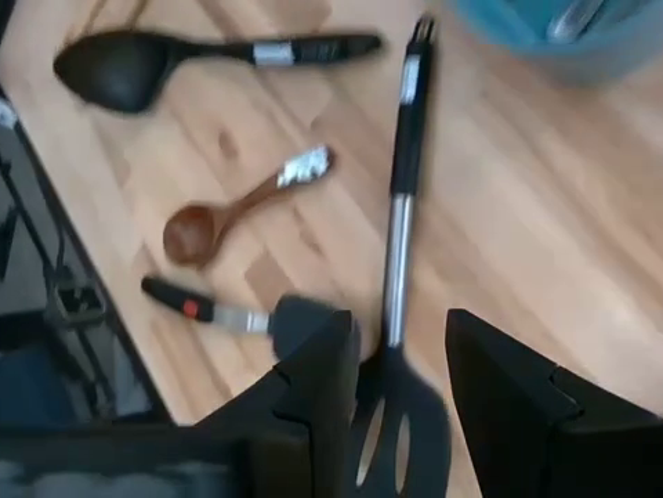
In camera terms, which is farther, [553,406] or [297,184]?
[297,184]

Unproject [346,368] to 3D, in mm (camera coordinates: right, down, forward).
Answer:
(3, 23, 85)

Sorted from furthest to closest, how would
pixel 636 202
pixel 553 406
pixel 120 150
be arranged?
pixel 120 150 → pixel 636 202 → pixel 553 406

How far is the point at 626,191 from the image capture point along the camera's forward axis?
9.61 inches

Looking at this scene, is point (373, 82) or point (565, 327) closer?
point (565, 327)

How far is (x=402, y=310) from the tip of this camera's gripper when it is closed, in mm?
215

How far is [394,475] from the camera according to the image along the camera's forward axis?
30.2 cm

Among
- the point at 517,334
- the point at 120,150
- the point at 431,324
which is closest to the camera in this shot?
the point at 517,334

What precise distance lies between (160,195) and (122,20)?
0.671 ft

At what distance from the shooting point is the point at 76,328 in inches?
19.89

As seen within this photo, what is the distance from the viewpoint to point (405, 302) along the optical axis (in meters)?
0.320

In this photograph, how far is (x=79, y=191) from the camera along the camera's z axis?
0.568 meters

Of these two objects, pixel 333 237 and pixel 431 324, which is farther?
pixel 333 237

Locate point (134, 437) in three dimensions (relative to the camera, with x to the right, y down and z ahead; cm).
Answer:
(-1.5, 1.5, 3.6)

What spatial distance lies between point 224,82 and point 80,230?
0.287 metres

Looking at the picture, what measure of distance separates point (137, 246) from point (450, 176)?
36.1 centimetres

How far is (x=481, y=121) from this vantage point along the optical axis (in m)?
0.290

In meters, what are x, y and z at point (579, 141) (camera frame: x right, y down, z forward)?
(0.149, -0.064, 0.257)

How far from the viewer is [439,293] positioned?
1.020ft

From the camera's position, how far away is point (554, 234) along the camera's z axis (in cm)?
26.7

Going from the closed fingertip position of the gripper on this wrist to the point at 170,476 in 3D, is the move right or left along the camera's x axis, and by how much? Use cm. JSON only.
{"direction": "left", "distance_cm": 3.1}

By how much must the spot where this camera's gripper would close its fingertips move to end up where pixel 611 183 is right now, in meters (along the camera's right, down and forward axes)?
(0.145, -0.057, 0.140)

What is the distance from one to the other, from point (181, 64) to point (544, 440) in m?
0.481

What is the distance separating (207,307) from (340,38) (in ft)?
0.824

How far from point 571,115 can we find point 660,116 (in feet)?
0.152

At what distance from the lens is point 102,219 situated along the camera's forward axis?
1.778 feet

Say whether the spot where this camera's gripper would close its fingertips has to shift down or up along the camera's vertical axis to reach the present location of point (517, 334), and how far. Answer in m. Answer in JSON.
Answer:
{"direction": "down", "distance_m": 0.037}
